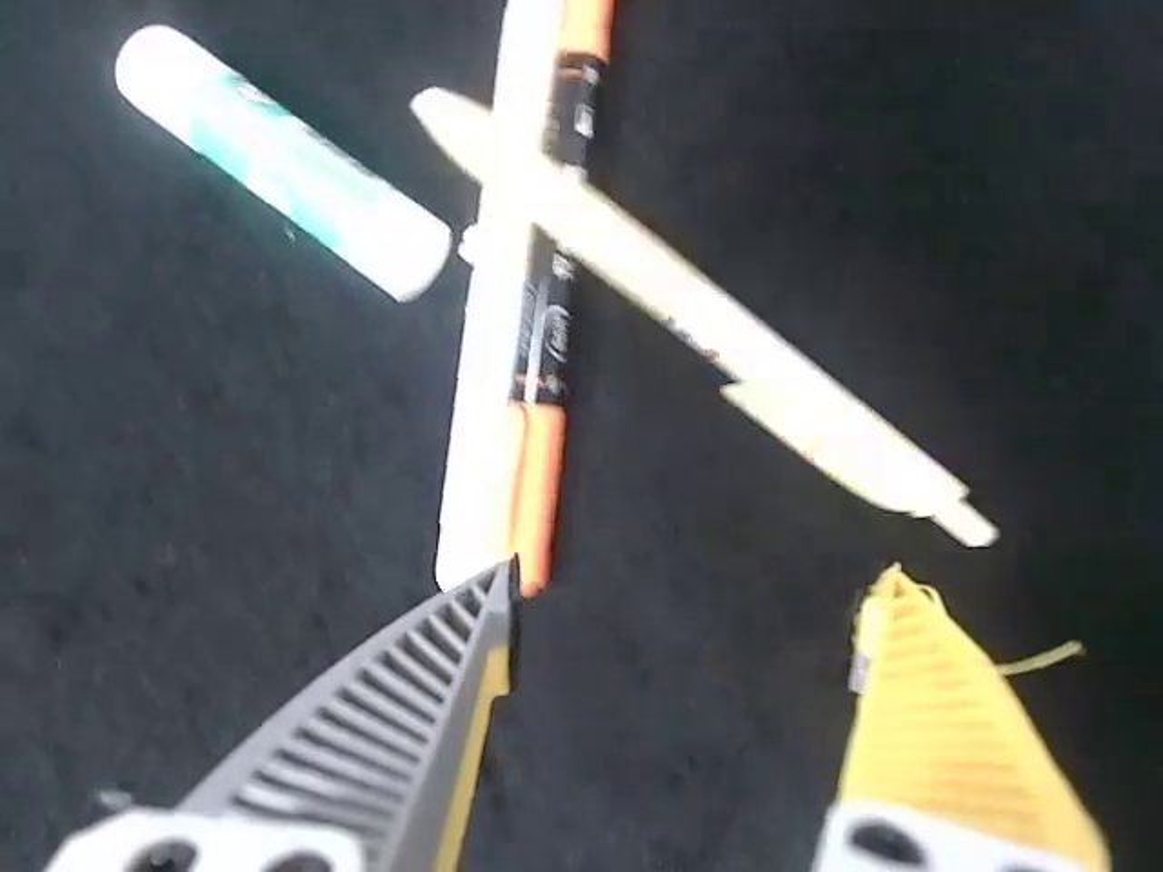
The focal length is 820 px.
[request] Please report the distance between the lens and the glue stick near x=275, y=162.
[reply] The distance between the lens and the glue stick near x=275, y=162 is 189 mm.
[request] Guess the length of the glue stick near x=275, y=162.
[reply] The longest measurement of the glue stick near x=275, y=162 is around 96 mm.
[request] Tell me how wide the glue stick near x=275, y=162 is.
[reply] The real width of the glue stick near x=275, y=162 is roughly 20 mm.
